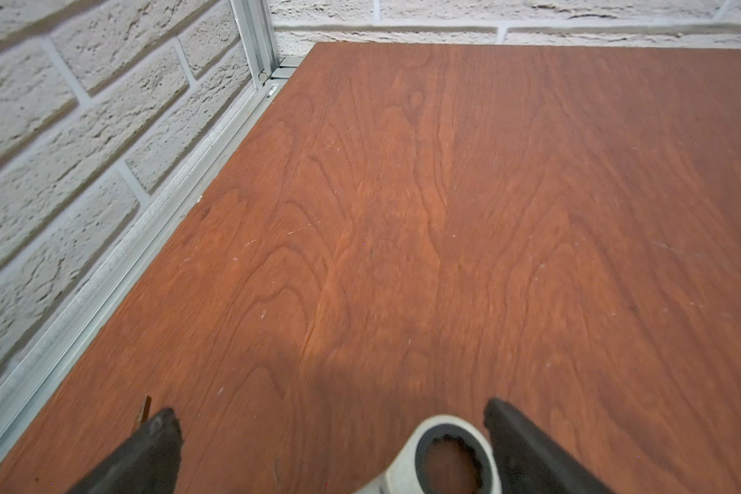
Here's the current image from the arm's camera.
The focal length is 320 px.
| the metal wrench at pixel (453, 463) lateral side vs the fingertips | right |
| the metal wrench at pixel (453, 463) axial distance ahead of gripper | 0.7 in |
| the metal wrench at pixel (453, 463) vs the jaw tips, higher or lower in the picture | lower |
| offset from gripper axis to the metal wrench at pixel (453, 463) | right: 1.9 in, down: 2.1 in |
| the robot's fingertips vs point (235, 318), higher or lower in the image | lower |
